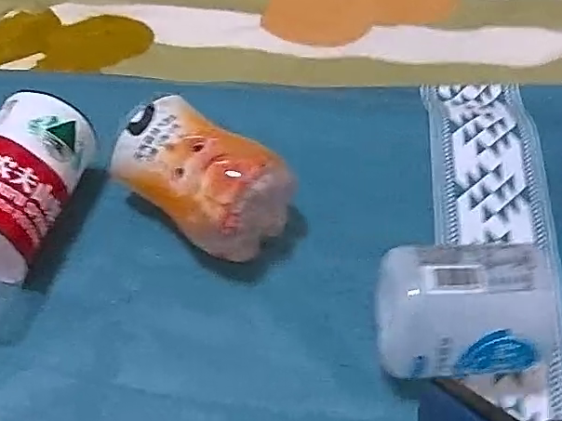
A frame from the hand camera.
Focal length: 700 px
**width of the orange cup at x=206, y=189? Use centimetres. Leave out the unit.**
5.6

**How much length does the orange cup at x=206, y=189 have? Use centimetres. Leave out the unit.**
9.7

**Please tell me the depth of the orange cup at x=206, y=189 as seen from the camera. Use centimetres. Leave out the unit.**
32.6

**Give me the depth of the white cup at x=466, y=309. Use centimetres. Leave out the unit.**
27.1

